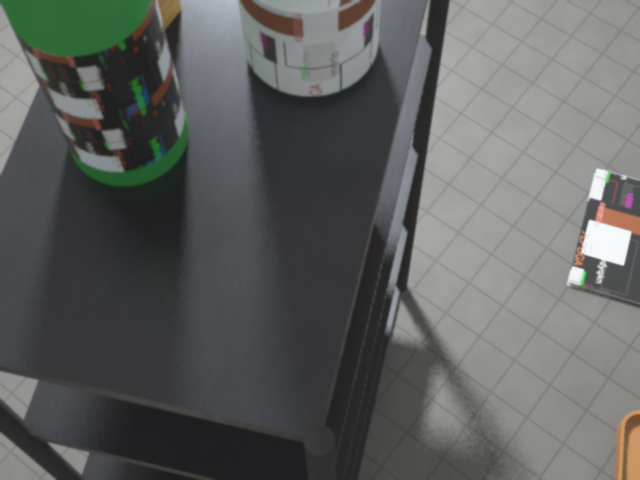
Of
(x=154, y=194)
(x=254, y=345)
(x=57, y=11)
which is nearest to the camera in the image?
(x=57, y=11)

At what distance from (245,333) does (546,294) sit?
2.449ft

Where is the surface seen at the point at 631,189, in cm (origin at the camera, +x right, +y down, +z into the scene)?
(37.8, -6.1, 121.0)

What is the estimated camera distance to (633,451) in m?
1.078

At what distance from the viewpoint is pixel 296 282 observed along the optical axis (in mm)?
491

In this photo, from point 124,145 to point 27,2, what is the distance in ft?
0.334

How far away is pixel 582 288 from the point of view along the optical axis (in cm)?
116.4

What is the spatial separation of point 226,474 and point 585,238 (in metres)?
0.702

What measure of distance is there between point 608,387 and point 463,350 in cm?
16.5

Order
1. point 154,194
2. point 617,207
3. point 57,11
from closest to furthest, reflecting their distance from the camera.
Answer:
point 57,11 < point 154,194 < point 617,207

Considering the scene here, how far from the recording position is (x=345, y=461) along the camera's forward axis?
0.762m

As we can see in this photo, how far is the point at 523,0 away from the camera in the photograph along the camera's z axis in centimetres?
135.1

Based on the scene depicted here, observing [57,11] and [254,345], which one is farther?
[254,345]

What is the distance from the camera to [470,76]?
51.12 inches

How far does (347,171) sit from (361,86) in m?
0.054

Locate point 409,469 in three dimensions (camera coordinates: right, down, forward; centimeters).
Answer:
(9.7, 24.8, 107.7)

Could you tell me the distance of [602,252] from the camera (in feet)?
3.852

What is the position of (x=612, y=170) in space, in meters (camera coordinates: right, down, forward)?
(0.362, -0.086, 1.233)

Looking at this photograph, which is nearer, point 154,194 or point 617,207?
point 154,194

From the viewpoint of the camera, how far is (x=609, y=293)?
1151 mm

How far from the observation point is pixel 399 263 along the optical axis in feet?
3.288

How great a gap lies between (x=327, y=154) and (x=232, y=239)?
6.9 centimetres
